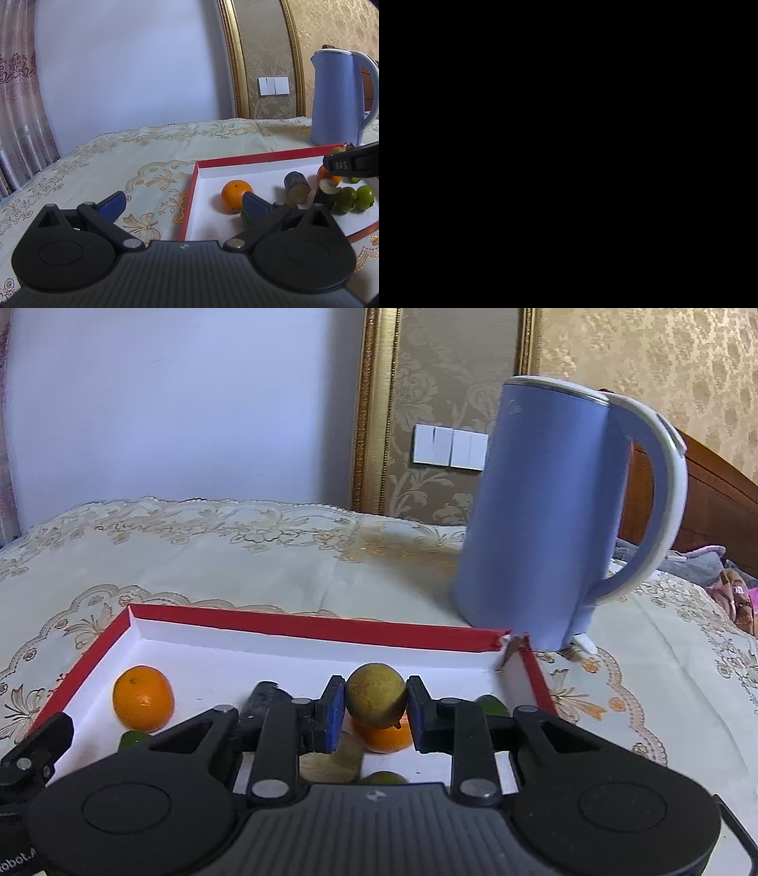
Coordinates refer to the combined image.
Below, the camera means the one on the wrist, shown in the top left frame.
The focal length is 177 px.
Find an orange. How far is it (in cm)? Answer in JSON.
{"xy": [234, 193], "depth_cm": 20.9}
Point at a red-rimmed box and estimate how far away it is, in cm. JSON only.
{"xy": [189, 200], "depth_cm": 21.8}
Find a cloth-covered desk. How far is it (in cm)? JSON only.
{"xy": [106, 166], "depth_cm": 43.6}
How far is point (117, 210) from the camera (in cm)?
12.3
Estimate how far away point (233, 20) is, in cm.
64.8
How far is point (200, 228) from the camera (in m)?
0.206
